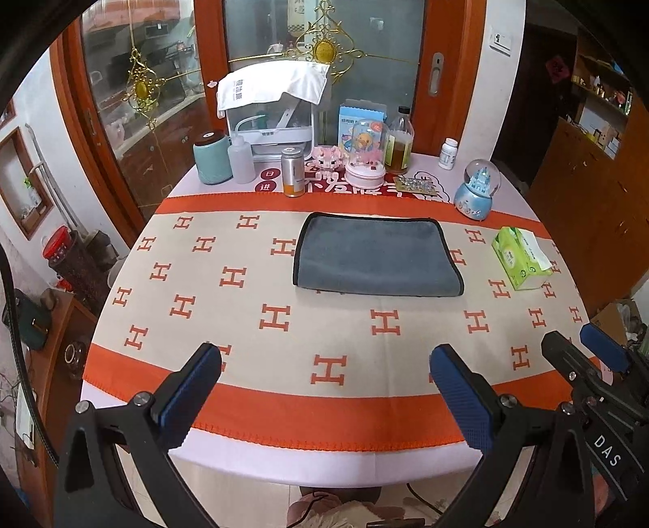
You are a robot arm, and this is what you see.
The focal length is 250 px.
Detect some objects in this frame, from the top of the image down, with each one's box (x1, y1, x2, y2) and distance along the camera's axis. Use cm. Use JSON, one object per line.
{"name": "white towel", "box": [217, 60, 329, 118], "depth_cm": 47.7}
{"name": "blue cardboard box", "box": [338, 105, 387, 152], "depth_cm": 56.8}
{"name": "teal canister", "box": [193, 131, 232, 185], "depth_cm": 55.7}
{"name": "white pill bottle", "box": [438, 138, 458, 170], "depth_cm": 64.4}
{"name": "pink plush toy", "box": [312, 146, 344, 179], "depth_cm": 58.5}
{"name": "silver orange can", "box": [281, 147, 305, 197], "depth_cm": 50.5}
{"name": "blue snow globe", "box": [453, 159, 501, 221], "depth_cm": 50.1}
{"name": "gray cloth", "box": [293, 213, 464, 297], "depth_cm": 44.9}
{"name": "green tissue pack", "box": [492, 227, 552, 290], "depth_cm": 38.1}

